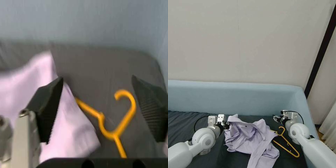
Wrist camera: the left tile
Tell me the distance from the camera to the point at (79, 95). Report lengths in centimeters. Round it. Around 36 centimetres
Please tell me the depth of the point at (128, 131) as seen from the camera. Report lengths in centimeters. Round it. Around 30 centimetres
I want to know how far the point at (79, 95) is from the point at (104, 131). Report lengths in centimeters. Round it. Around 12 centimetres
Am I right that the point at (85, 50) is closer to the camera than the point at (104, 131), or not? No
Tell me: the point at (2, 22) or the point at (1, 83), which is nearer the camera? The point at (1, 83)
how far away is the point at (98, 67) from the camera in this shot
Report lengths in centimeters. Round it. Around 41 centimetres
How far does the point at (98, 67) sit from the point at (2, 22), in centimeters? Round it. Around 49 centimetres
